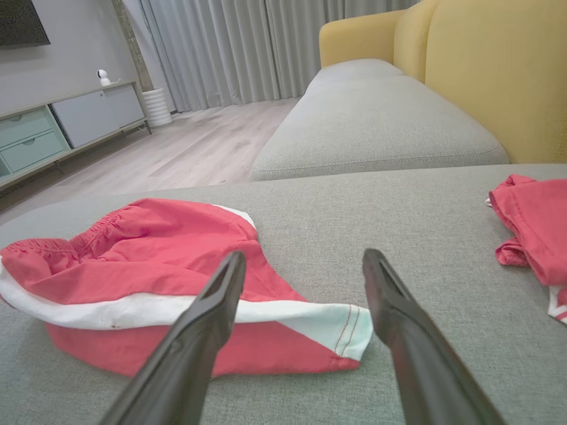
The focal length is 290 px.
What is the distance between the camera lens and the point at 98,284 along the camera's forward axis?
222 mm

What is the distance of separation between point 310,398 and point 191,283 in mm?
107

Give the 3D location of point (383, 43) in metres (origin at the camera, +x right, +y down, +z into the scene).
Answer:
(0.805, -1.361, 2.398)

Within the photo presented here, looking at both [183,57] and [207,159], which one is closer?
[207,159]

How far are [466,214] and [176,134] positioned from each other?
2.883 m

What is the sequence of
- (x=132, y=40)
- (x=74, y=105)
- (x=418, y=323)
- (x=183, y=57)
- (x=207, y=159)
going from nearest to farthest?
(x=418, y=323) → (x=207, y=159) → (x=74, y=105) → (x=132, y=40) → (x=183, y=57)

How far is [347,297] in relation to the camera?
21.9 centimetres

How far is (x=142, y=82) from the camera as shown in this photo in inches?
127.42

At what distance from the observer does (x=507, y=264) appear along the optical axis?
214 millimetres

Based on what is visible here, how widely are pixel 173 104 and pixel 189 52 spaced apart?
66.1cm

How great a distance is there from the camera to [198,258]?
0.742 feet

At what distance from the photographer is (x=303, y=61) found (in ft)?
11.259

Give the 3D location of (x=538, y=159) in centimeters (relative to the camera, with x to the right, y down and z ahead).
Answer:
(46.6, -9.9, 50.5)

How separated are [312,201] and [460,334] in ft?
0.735

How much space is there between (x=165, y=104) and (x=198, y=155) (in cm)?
161.9

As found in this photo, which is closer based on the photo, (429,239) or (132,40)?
(429,239)

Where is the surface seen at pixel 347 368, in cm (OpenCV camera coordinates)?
(4.0, 9.7, 17.1)

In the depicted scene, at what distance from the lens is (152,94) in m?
3.164

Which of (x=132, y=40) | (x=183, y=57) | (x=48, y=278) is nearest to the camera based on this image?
(x=48, y=278)

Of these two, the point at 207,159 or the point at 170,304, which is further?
the point at 207,159

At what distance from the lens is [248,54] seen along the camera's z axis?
3504 millimetres

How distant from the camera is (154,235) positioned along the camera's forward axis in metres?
0.326

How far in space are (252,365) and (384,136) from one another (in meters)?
0.568
